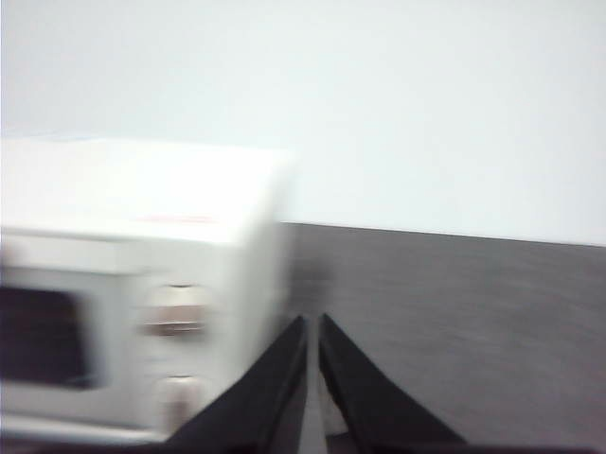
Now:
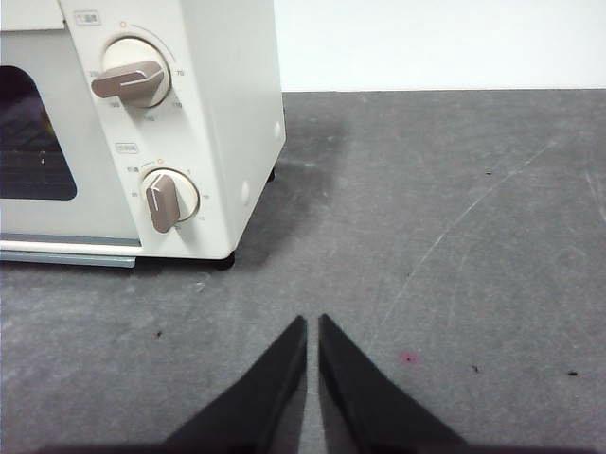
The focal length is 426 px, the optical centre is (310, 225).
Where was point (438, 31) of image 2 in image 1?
[416, 186]
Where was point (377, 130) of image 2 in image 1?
[363, 277]
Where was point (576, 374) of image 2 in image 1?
out of view
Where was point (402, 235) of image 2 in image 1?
hidden
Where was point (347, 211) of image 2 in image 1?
hidden
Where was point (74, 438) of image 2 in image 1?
out of view
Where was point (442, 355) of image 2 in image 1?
out of view
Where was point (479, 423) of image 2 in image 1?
out of view
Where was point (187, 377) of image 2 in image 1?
out of view
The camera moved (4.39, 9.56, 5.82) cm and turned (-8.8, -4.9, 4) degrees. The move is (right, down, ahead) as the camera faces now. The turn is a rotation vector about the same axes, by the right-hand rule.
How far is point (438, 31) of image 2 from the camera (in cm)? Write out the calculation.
Match in image 1: (416, 186)
Lens distortion: small
Corrected for the turn = (416, 186) rotated by (8.8, 4.9, -4) degrees = (454, 108)
Parallax in y = 108 - 31 = 77 px
Pixels from centre = 108 - 225 = -117 px
Depth = (focal length * move down - pixels from centre * move ahead) / parallax = (426 * 9.56 - (-117) * 5.82) / 77 = (4072.56 - (-680.94)) / 77 = 4753.5 / 77 = 61.7 cm
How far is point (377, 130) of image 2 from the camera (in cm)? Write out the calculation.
Match in image 1: (363, 277)
Lens distortion: small
Corrected for the turn = (363, 277) rotated by (8.8, 4.9, -4) degrees = (401, 206)
Parallax in y = 206 - 130 = 76 px
Pixels from centre = 206 - 225 = -19 px
Depth = (focal length * move down - pixels from centre * move ahead) / parallax = (426 * 9.56 - (-19) * 5.82) / 76 = (4072.56 - (-110.58)) / 76 = 4183.14 / 76 = 55.0 cm
